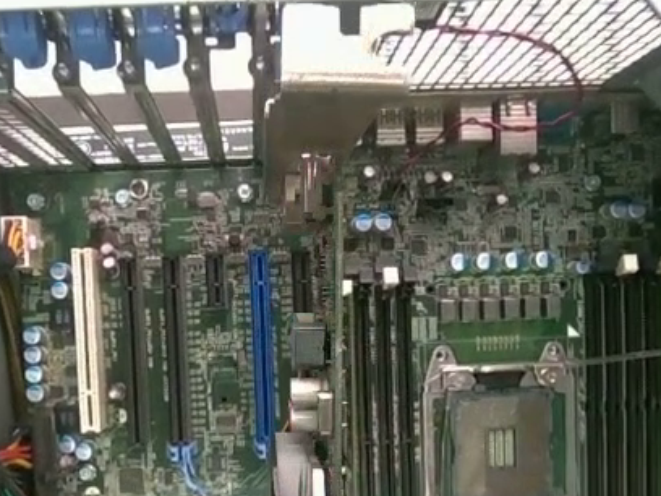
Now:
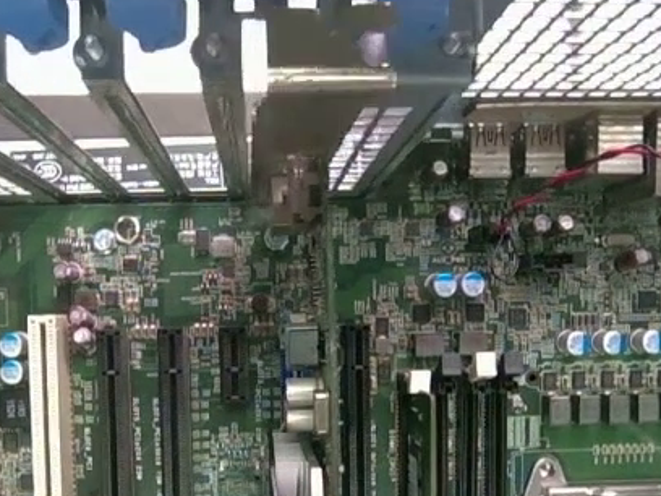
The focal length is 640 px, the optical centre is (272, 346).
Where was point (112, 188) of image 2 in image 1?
[130, 160]
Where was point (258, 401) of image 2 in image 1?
[234, 309]
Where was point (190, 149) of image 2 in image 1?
[183, 131]
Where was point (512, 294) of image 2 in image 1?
[414, 229]
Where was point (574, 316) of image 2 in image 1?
[459, 245]
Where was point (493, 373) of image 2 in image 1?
[396, 281]
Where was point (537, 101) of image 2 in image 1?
[416, 92]
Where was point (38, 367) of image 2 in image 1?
[79, 284]
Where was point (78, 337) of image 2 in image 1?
[106, 264]
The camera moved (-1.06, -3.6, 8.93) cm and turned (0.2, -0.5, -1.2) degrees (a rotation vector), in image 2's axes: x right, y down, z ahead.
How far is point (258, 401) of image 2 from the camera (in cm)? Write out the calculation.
Same point in image 1: (234, 309)
Lens distortion: small
With the camera's turn undone = (234, 309) rotated by (-0.2, 0.5, 1.2) degrees = (240, 311)
Parallax in y = 311 − 401 = -90 px
Pixels from centre = 311 − 346 = -35 px
Depth = (focal length × move down − pixels from centre × move ahead) / parallax = (640 × (-3.6) − (-35) × 8.93) / (-90) = (-2304 − (-312.55)) / (-90) = -1991.45 / (-90) = 22.1 cm
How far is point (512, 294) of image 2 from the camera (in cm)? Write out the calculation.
Same point in image 1: (414, 229)
Lens distortion: small
With the camera's turn undone = (414, 229) rotated by (-0.2, 0.5, 1.2) degrees = (422, 234)
Parallax in x = 422 − 512 = -90 px
Pixels from centre = 422 − 272 = 150 px
Depth = (focal length × move right − pixels from centre × move ahead) / parallax = (640 × (-1.06) − 150 × 8.93) / (-90) = (-678.4 − 1339.5) / (-90) = -2017.9 / (-90) = 22.4 cm
